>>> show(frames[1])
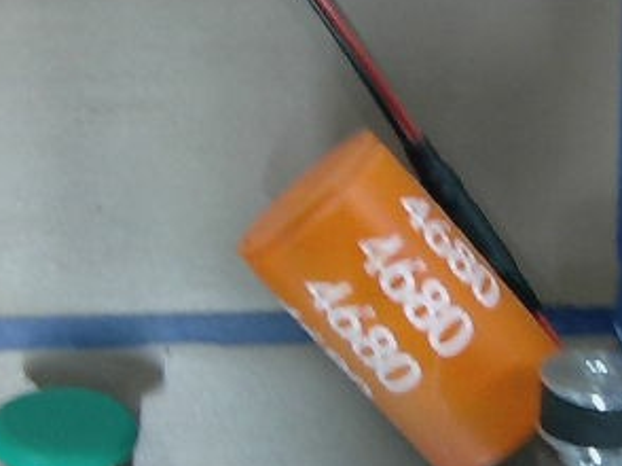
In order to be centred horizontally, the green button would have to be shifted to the right.
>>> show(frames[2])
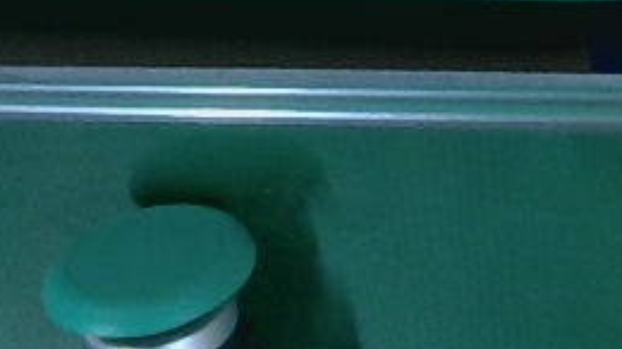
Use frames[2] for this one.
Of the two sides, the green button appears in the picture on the left.
